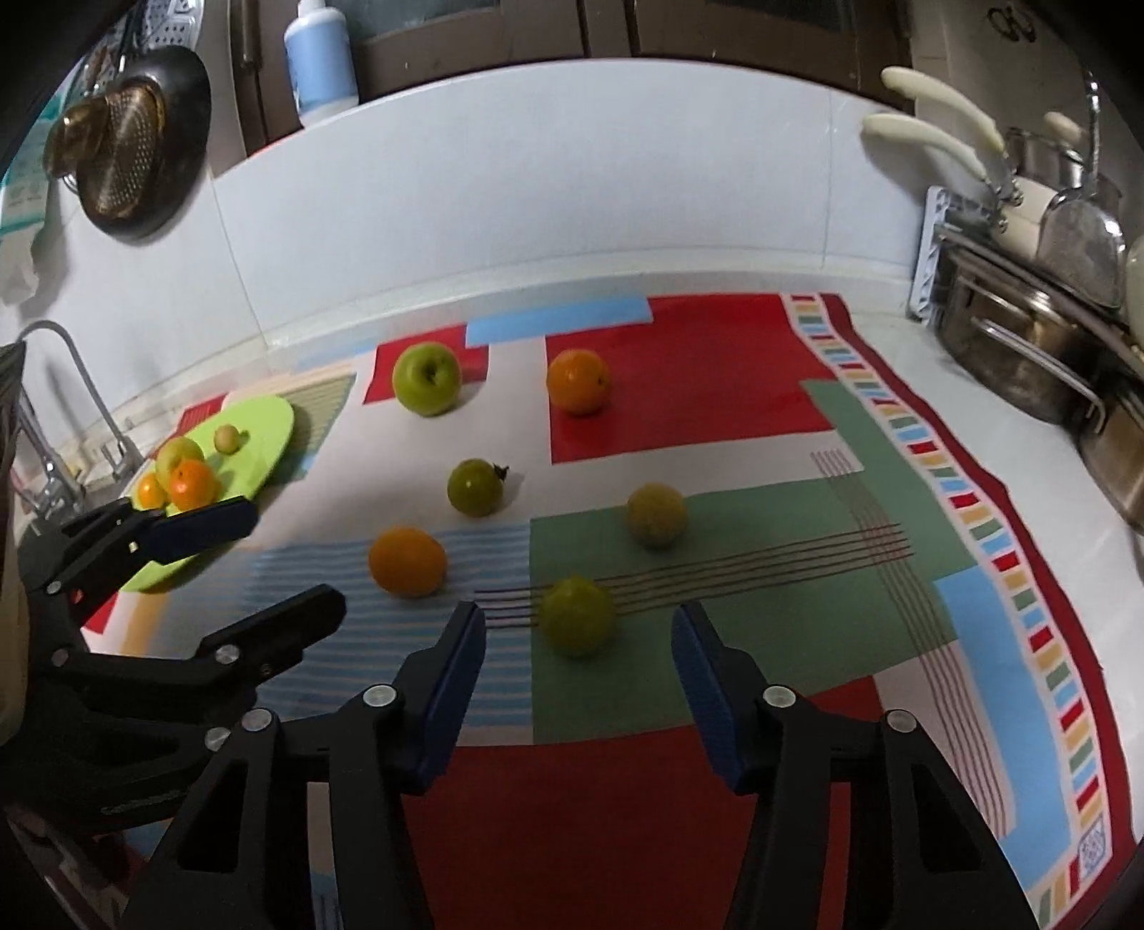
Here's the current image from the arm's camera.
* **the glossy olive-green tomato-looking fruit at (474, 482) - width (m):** 0.028
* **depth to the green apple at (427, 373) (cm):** 27.0
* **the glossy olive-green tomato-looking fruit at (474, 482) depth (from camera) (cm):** 21.0
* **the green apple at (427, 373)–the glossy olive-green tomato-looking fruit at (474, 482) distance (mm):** 106
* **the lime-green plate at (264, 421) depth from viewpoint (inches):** 12.1
